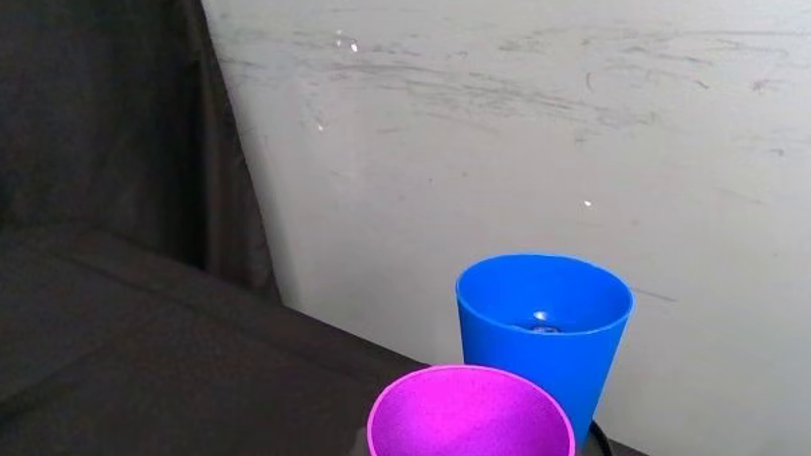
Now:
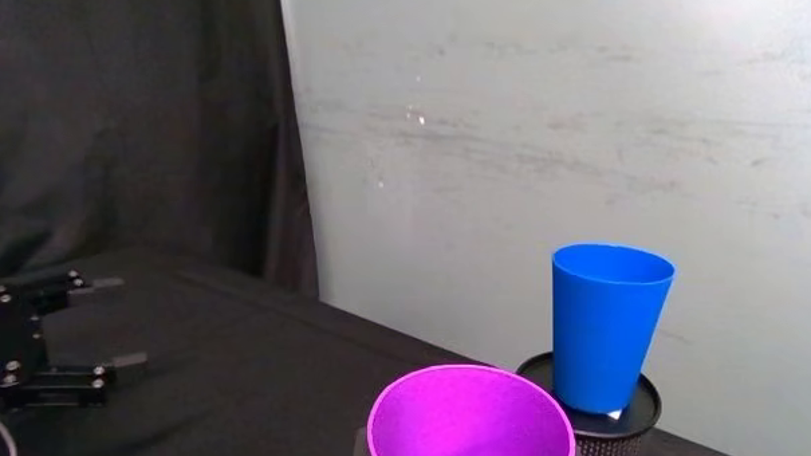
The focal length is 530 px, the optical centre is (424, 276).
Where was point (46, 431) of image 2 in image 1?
out of view
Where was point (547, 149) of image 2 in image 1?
[501, 78]
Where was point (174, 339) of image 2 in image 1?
[57, 355]
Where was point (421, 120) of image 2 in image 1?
[354, 47]
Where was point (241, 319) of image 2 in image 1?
[142, 320]
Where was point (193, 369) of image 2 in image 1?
[71, 397]
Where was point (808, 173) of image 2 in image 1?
out of view
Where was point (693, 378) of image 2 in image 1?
[679, 340]
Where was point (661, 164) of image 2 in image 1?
[638, 91]
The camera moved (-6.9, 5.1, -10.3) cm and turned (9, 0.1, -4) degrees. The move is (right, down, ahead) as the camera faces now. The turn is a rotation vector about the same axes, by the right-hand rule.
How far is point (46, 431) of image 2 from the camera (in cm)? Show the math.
Same point in image 1: out of view, so can't triangulate
Depth by eye ≈ 41.1 cm
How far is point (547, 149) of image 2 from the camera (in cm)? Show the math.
Same point in image 1: (501, 78)
Lens distortion: small
With the camera's turn undone = (501, 78) rotated by (-9, -0.1, 4) degrees = (507, 174)
Disparity in x = 507 - 547 = -40 px
Pixels from centre = 507 - 424 = 83 px
Depth = (focal length · move right - pixels from centre · move ahead) / disparity = (530 · (-6.9) - 83 · (-10.3)) / (-40) = (-3657 - (-854.9)) / (-40) = -2802.1 / (-40) = 70.1 cm
